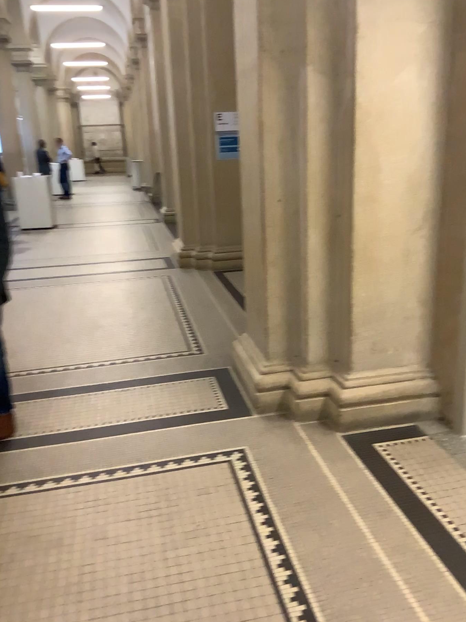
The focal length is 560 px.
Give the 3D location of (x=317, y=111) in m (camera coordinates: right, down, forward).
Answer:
(0.41, -0.97, 2.68)

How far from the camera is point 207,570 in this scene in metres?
2.04

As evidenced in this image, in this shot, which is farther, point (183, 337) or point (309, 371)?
point (183, 337)

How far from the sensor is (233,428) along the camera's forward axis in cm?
301

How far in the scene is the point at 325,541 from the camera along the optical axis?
215 centimetres

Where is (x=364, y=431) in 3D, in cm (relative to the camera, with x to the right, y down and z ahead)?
(69, 63, 292)

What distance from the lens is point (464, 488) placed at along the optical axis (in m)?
2.42

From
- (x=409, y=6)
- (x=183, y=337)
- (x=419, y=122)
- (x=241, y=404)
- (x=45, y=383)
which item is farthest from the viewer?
(x=183, y=337)

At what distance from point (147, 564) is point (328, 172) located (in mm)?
1914

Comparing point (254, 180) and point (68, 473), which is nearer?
point (68, 473)

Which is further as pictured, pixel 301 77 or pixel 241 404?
pixel 241 404

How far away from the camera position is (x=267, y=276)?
302cm

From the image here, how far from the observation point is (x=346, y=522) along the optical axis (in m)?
2.25

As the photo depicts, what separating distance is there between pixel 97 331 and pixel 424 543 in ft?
10.4

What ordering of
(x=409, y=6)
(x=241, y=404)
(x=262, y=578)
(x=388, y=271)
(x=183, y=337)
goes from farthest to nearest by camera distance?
(x=183, y=337), (x=241, y=404), (x=388, y=271), (x=409, y=6), (x=262, y=578)

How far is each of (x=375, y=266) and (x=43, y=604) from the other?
2.04 metres

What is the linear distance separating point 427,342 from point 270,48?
1.71 meters

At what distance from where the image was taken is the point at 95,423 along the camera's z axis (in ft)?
10.3

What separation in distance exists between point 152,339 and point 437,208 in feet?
7.94

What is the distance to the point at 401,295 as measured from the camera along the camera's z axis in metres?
2.88

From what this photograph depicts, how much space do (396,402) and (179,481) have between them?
1214 mm

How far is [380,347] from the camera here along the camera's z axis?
116 inches

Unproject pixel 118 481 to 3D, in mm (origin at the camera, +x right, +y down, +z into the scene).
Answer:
(-529, 786, 2606)
